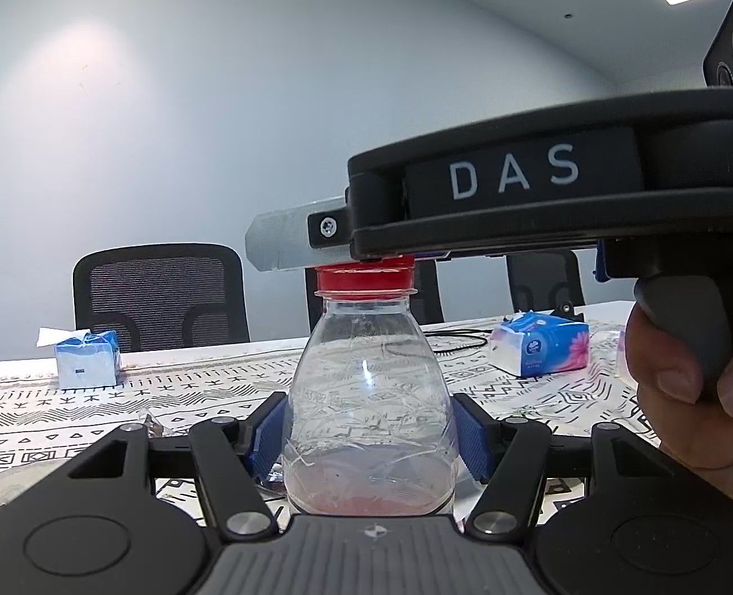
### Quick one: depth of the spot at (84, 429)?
Roughly 0.40 metres

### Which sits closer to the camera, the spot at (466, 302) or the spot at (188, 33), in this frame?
The spot at (188, 33)

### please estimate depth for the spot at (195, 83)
Roughly 1.62 metres

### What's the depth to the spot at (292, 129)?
Roughly 1.83 metres

